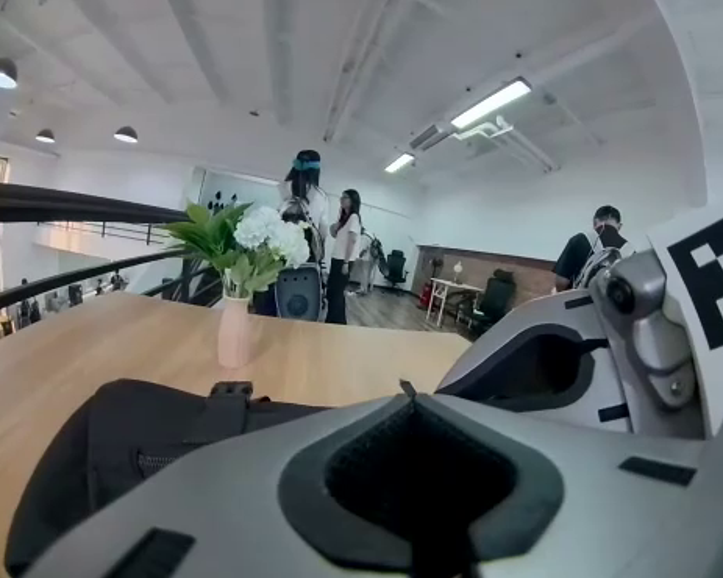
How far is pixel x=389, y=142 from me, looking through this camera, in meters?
4.451 m
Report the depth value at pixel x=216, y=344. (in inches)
18.5 in
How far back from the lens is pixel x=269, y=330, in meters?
0.598 m
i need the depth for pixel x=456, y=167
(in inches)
169.9 in
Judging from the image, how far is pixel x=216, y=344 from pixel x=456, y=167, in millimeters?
5194 mm
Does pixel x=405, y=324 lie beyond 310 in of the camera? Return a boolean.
false
